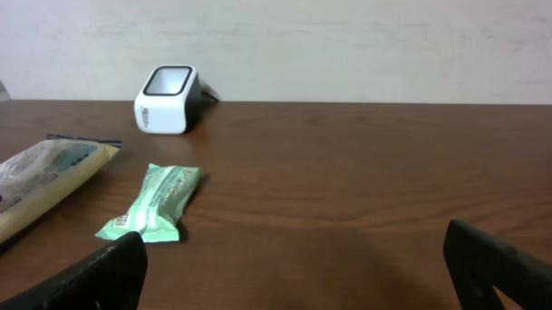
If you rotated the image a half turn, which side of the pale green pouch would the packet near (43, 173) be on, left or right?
right
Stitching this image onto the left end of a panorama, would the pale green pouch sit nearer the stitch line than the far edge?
no
